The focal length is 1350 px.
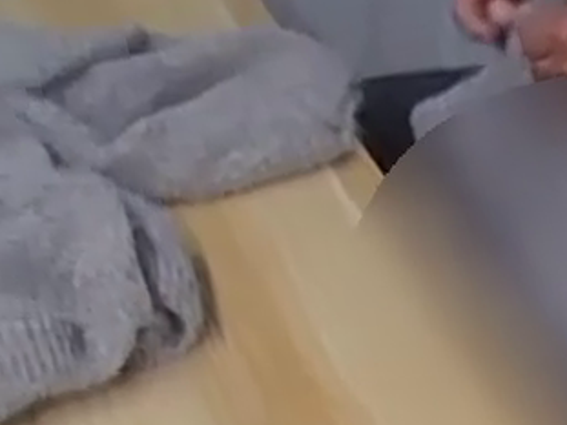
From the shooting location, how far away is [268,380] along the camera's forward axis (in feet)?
2.41

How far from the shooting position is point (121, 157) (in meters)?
0.83

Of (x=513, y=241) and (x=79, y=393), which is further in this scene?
(x=513, y=241)

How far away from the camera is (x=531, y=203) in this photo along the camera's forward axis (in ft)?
3.10

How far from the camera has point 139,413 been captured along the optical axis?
0.69 metres

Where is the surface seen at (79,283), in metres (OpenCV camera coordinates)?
(-0.113, 0.039, 0.743)

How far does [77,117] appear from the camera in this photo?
84.1cm

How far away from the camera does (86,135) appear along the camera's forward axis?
0.83 metres

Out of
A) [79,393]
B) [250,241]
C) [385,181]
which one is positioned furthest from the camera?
[385,181]

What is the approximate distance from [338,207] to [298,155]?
1.68 inches

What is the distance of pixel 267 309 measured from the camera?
781 mm

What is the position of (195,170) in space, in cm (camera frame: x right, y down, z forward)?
(-5.5, -2.7, 85.2)

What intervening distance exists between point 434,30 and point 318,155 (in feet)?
2.21

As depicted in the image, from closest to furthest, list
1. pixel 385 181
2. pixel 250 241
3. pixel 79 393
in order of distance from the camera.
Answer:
1. pixel 79 393
2. pixel 250 241
3. pixel 385 181

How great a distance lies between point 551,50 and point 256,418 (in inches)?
13.82

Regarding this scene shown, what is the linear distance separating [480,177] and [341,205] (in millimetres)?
123

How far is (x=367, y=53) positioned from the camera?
1.51 metres

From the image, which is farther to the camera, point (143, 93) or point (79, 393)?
point (143, 93)

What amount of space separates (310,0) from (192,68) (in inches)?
20.81

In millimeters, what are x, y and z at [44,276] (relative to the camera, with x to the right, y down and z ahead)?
(-130, 35, 728)

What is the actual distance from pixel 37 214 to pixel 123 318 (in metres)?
0.08

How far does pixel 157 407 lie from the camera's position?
696 millimetres
